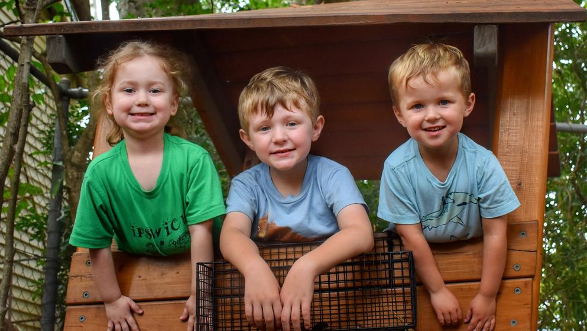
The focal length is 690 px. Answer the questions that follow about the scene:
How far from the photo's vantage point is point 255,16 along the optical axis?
2.35 metres

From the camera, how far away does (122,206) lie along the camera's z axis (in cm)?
252

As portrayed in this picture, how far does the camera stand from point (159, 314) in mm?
2508

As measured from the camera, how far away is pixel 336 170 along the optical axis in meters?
2.59

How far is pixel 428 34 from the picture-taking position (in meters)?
2.81

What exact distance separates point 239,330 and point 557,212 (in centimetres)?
358

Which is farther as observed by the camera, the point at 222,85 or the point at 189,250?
the point at 222,85

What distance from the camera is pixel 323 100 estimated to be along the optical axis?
3.68 meters

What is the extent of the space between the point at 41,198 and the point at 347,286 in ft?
21.3

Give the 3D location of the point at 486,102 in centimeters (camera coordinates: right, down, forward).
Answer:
(100, -33, 353)

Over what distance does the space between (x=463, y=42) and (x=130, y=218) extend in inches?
63.6

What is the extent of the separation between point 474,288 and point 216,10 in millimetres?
8439

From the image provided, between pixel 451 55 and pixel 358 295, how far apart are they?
2.92 ft

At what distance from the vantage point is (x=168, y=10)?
18.8 feet

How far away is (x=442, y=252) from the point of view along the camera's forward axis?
2.40m

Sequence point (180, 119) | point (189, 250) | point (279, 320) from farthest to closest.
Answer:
point (180, 119) > point (189, 250) > point (279, 320)

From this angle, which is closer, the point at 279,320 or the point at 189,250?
the point at 279,320

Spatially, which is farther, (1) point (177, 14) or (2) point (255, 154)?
(1) point (177, 14)

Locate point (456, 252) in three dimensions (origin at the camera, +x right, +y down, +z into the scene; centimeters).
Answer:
(57, 30, 239)

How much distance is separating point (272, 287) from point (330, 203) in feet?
1.51

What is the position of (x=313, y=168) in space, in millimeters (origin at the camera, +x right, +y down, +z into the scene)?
(75, 11, 2647)

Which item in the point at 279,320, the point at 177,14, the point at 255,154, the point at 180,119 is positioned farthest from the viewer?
the point at 177,14

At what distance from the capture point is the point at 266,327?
214 centimetres
